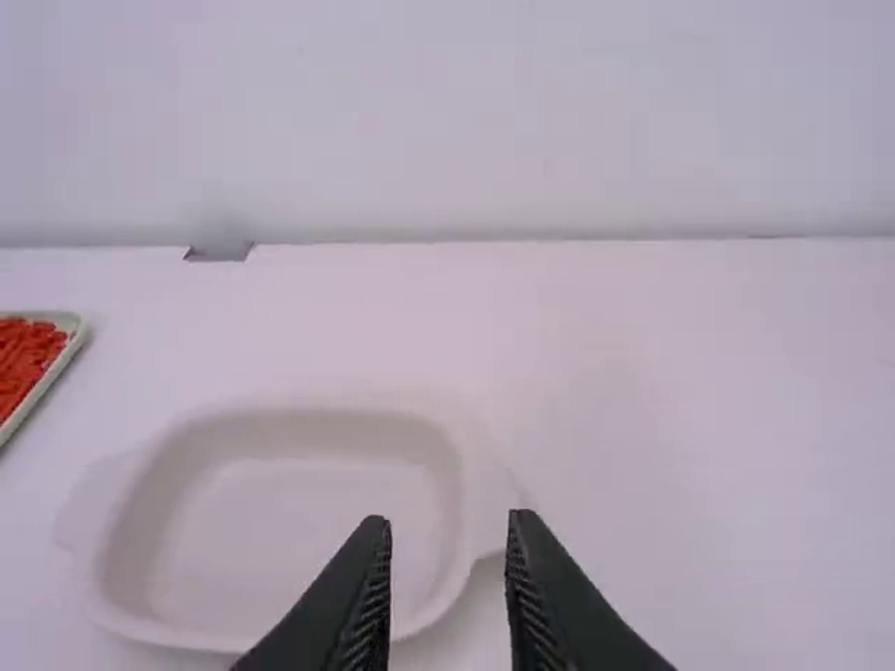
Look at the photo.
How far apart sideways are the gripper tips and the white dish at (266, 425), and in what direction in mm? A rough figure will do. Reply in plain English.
115 millimeters left.
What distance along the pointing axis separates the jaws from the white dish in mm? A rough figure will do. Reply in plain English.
Around 213 millimeters to go.
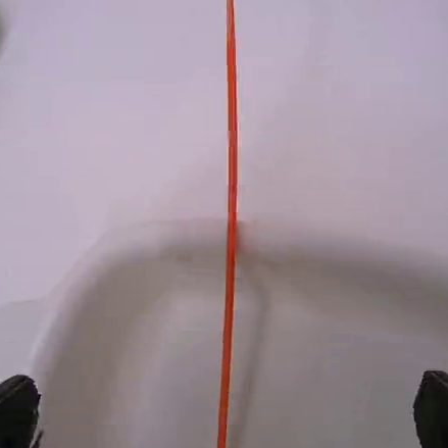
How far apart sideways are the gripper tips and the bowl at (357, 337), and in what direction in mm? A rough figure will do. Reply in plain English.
49 millimeters right.
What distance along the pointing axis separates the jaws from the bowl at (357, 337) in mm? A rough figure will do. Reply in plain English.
Around 54 millimeters to go.
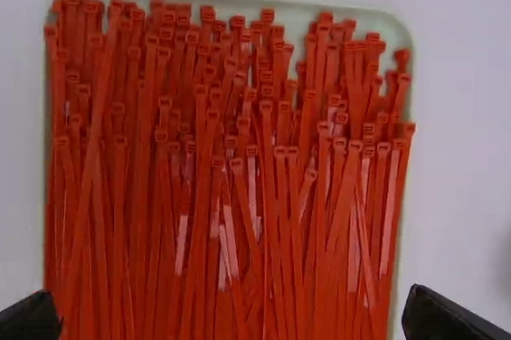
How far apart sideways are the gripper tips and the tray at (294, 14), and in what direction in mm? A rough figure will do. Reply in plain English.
47 millimeters right.
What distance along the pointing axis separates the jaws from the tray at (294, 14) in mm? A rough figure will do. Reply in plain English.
Around 212 millimeters to go.
